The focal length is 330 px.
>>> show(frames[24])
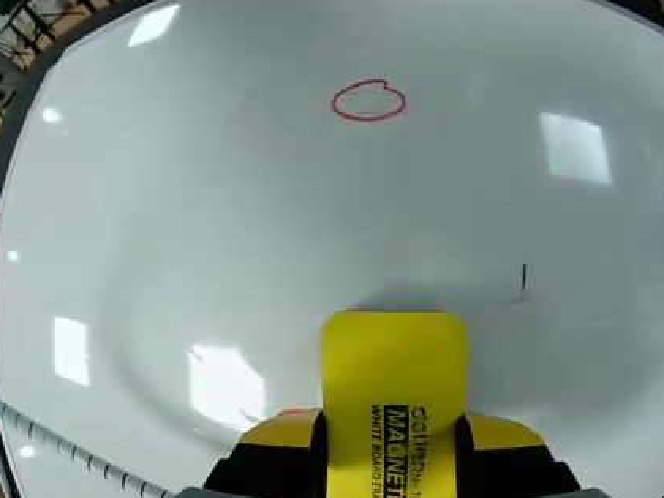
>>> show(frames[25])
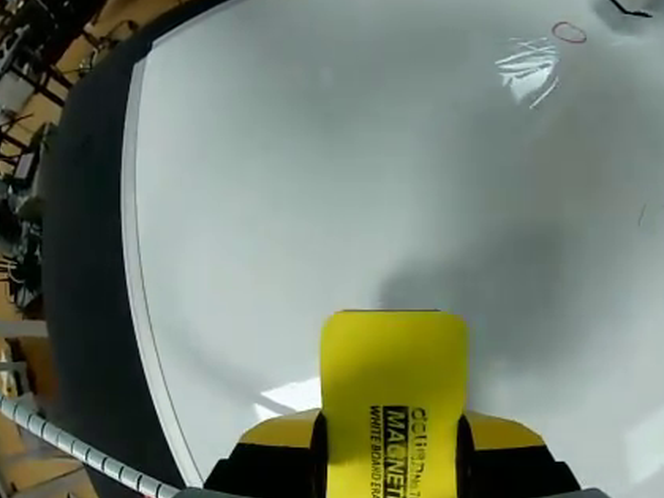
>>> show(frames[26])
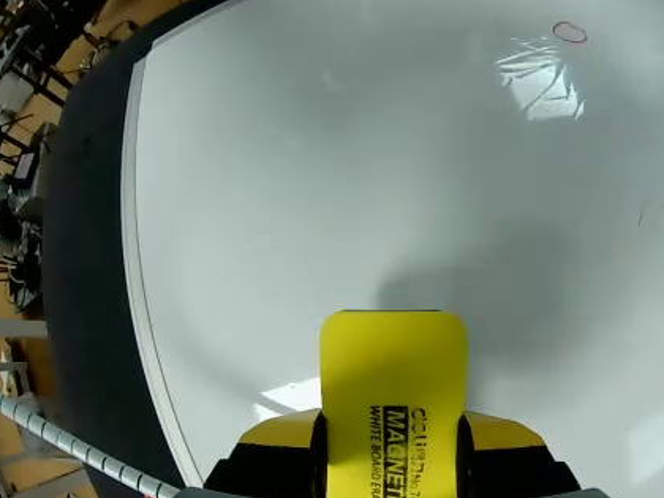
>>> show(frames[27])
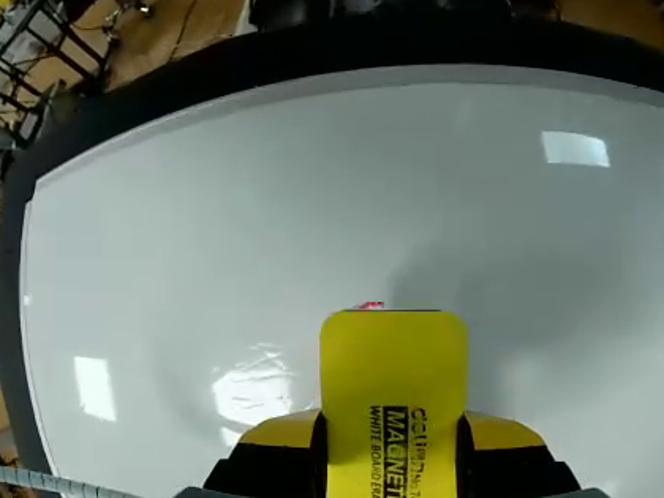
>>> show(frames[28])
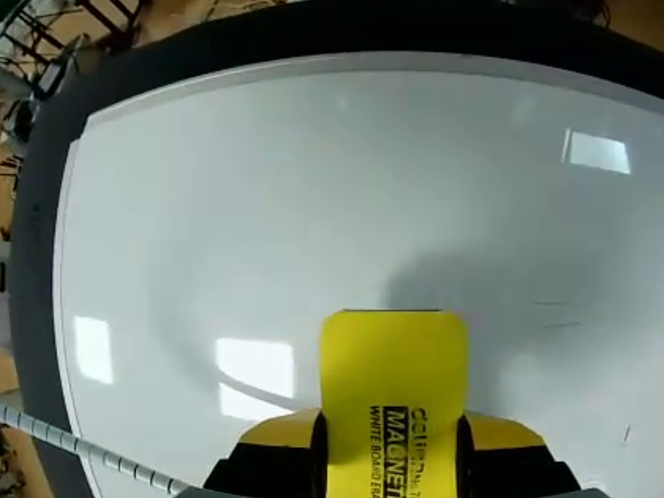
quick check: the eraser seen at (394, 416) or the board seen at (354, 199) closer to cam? The eraser.
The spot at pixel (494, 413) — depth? Approx. 14.8 centimetres.
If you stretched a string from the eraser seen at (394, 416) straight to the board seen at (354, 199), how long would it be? Approx. 11.5 centimetres.
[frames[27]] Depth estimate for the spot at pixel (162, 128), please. Approx. 22.1 centimetres.
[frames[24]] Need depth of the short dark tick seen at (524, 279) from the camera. Approx. 12.7 centimetres.
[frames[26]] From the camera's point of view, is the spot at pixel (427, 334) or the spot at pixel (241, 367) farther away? The spot at pixel (241, 367).
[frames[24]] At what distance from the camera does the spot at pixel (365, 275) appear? Approx. 13.9 centimetres.
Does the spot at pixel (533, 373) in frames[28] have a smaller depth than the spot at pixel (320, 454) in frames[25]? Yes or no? No.
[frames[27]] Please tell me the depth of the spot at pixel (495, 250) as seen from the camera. Approx. 15.9 centimetres.
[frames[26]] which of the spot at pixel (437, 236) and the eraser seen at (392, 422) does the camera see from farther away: The spot at pixel (437, 236).
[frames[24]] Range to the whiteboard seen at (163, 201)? Approx. 16.4 centimetres.
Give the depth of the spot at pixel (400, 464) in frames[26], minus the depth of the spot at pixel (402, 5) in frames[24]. -8.1 centimetres.
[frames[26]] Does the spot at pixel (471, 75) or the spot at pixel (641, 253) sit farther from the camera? The spot at pixel (471, 75).
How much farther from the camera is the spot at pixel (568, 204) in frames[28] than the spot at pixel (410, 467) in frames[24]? 6.4 centimetres.
